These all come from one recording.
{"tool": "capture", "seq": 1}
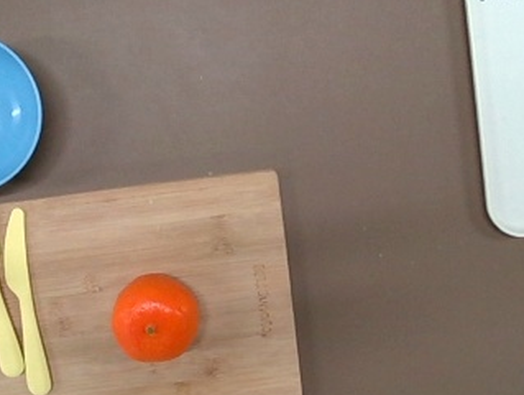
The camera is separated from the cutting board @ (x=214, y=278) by 0.58 m.
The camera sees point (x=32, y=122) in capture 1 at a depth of 0.53 m.
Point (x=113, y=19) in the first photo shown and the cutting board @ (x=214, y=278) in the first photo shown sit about 0.25 m from each other.
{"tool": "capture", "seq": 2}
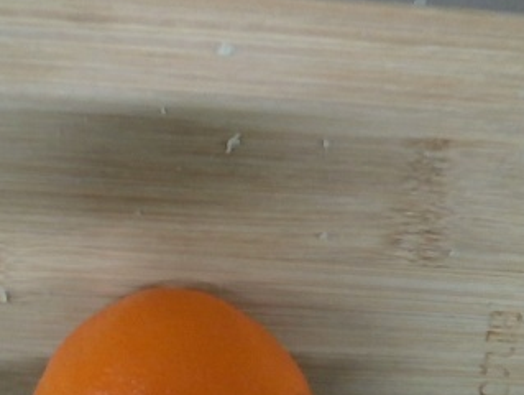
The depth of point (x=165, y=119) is 0.17 m.
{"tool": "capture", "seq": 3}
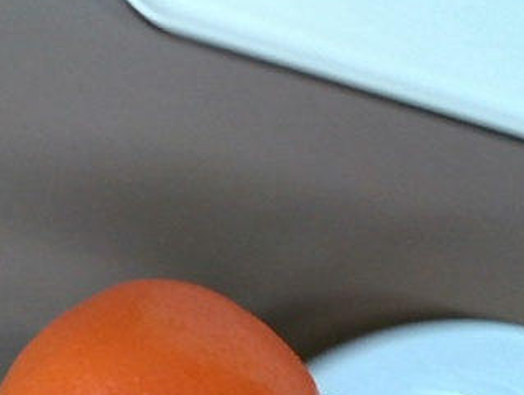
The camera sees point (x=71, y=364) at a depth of 0.12 m.
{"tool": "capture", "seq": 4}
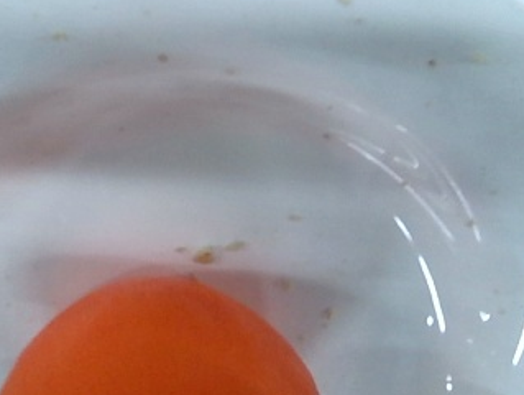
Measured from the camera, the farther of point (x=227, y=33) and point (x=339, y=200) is point (x=339, y=200).
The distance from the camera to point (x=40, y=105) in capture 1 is 0.51 m.
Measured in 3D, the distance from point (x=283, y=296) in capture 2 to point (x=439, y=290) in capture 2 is 0.05 m.
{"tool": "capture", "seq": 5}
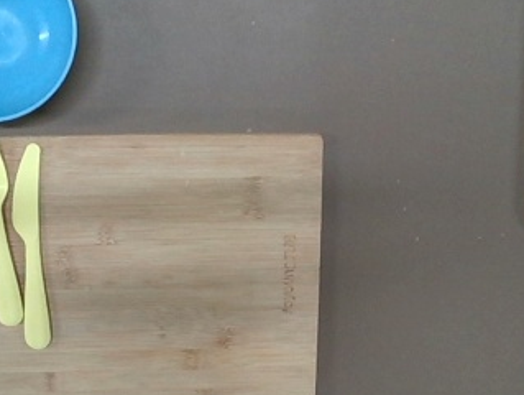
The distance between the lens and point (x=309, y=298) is 0.55 m.
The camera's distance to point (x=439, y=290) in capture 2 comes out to 0.19 m.
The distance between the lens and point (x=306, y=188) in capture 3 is 0.27 m.
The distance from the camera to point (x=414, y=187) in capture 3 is 0.28 m.
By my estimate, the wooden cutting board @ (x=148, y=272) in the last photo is 0.53 m from the camera.
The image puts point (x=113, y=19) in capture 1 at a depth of 0.56 m.
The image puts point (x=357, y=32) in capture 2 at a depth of 0.17 m.
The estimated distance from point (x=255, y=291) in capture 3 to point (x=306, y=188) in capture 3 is 0.05 m.
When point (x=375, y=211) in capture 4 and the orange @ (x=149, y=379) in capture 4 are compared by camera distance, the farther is point (x=375, y=211) in capture 4.
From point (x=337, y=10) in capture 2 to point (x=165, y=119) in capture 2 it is 0.05 m.
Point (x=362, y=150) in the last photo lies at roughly 0.55 m from the camera.
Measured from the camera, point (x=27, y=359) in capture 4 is 0.13 m away.
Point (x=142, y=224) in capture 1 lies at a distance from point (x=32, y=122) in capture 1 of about 0.13 m.
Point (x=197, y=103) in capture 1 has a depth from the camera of 0.57 m.
